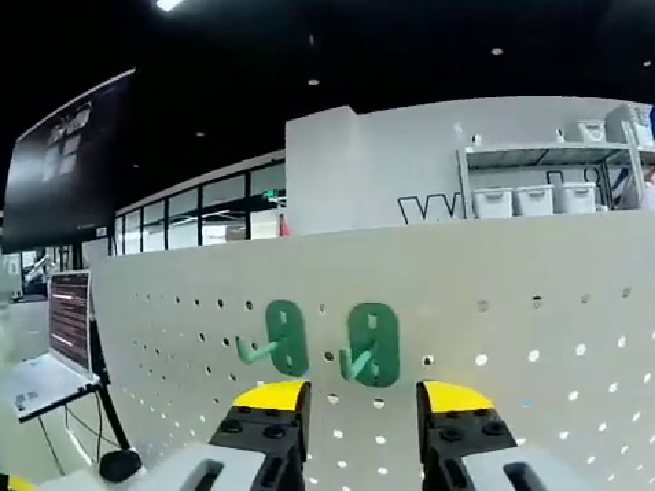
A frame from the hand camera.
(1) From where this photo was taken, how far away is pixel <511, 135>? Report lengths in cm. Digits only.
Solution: 212
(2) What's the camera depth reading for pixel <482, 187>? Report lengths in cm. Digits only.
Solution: 223
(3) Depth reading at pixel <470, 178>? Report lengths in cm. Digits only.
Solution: 226
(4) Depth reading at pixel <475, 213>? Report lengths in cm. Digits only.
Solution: 182
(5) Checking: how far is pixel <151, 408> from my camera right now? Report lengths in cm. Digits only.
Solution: 24
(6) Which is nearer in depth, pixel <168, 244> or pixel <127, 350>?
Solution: pixel <127, 350>
